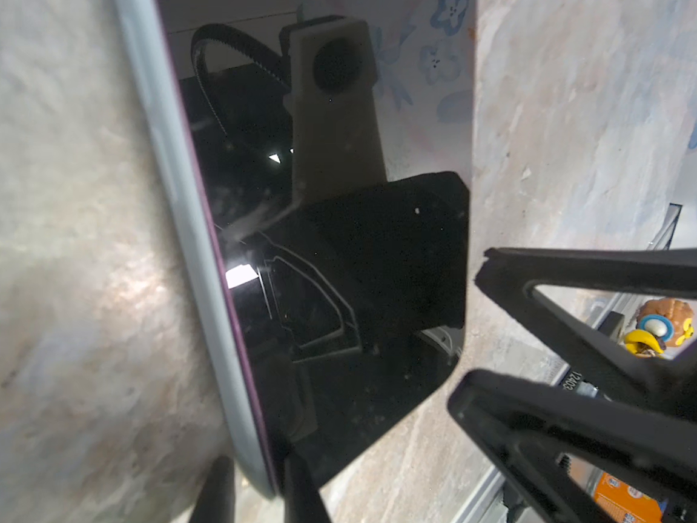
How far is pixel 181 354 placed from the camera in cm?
7.8

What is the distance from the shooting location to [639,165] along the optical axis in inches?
13.58

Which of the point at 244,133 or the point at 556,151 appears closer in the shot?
the point at 244,133

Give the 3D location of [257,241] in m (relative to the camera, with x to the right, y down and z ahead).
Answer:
(-0.018, -0.004, 0.077)

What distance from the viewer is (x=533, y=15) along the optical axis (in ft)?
0.496

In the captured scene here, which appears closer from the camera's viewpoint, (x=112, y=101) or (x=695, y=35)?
(x=112, y=101)

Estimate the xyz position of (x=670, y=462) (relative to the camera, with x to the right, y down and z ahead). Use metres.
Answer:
(0.054, 0.032, 0.088)

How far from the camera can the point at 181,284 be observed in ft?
0.239

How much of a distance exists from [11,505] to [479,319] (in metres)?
0.177

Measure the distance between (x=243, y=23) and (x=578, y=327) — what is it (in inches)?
5.31

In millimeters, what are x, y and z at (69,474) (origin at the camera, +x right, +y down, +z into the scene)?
(-50, 36, 65)

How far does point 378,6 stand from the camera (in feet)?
0.293

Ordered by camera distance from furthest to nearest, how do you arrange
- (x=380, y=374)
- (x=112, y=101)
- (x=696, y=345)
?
(x=696, y=345) > (x=380, y=374) > (x=112, y=101)

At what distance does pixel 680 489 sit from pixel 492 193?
10.1 cm

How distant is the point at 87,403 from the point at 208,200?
40 millimetres

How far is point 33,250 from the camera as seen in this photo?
5.1 cm

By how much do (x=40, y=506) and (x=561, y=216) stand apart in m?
0.249

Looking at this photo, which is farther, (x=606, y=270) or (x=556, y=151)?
(x=556, y=151)

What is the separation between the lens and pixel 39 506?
0.063 metres

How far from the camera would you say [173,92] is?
0.189 ft

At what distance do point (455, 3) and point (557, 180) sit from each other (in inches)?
5.11

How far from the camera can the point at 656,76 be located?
0.984ft

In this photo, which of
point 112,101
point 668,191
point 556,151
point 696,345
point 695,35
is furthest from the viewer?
point 668,191
